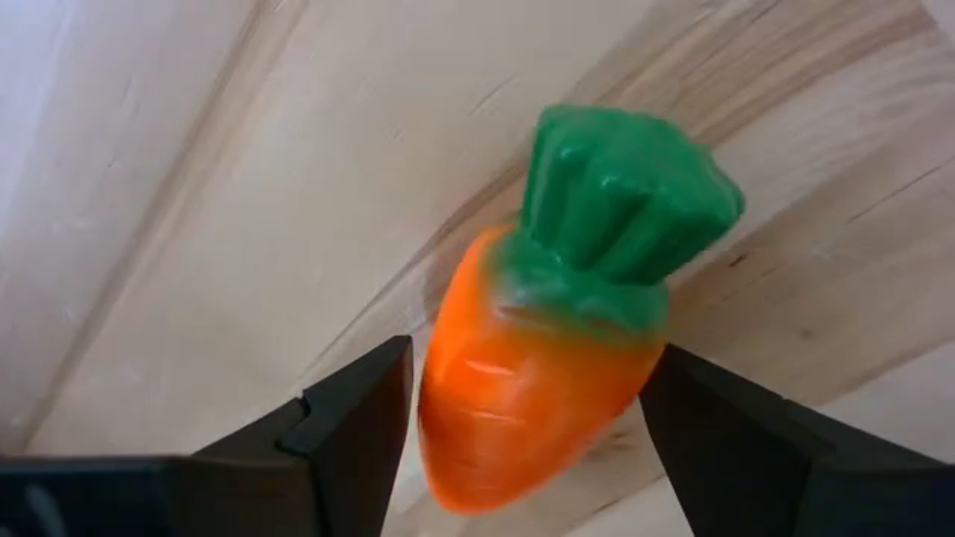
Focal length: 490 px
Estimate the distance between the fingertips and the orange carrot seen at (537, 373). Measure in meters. 0.025 meters
